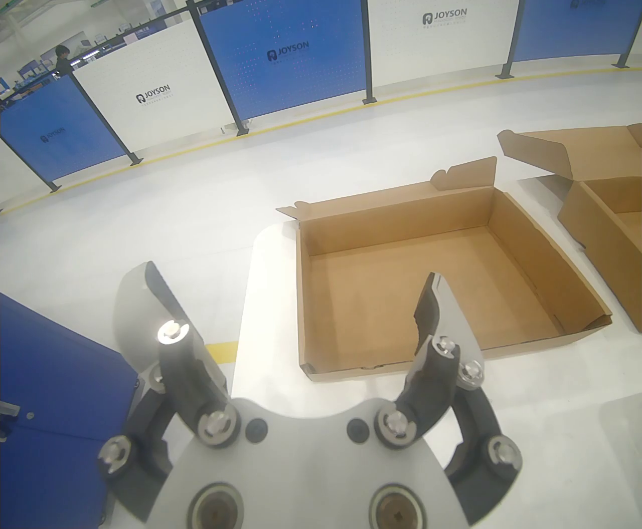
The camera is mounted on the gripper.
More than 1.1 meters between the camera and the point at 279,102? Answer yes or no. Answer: yes
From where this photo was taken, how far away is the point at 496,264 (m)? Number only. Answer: 0.34
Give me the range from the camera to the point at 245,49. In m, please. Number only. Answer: 2.23
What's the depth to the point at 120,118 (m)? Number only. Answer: 2.59
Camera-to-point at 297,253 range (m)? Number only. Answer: 0.34
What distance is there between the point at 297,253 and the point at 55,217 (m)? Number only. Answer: 3.76
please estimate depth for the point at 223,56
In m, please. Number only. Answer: 2.26
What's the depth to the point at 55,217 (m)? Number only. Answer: 2.60
